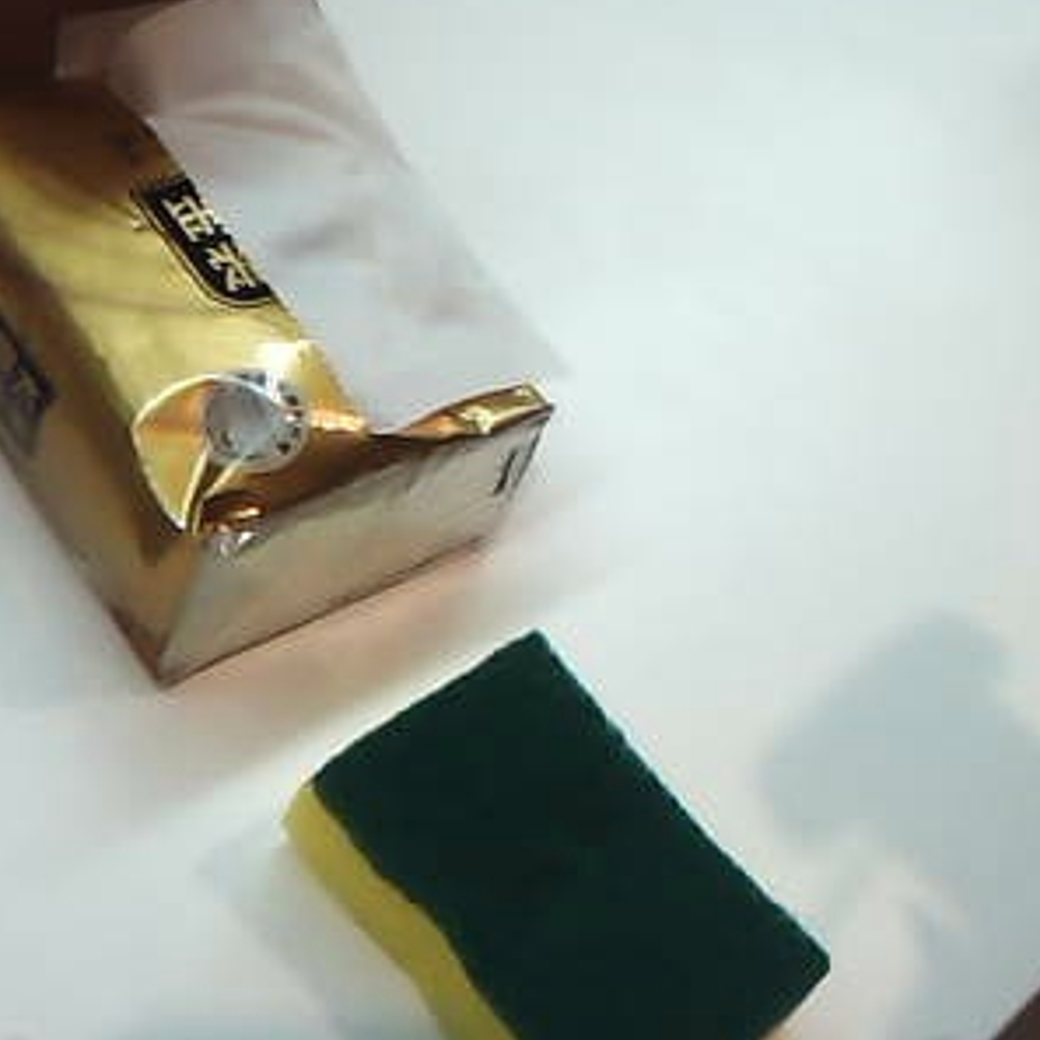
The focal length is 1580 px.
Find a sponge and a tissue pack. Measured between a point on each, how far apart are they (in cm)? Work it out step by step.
Sponge: pixel (600, 964), depth: about 32.8 cm
Tissue pack: pixel (173, 421), depth: about 33.5 cm
Offset in the image plane: about 14.4 cm
Depth offset = 33.5 - 32.8 = 0.7 cm
Distance = sqrt(offset in the image plane^2 + depth offset^2) = sqrt(14.4^2 + 0.7^2) = 14.4 cm
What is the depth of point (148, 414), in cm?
33.6
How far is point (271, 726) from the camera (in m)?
0.364
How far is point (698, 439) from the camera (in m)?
0.474
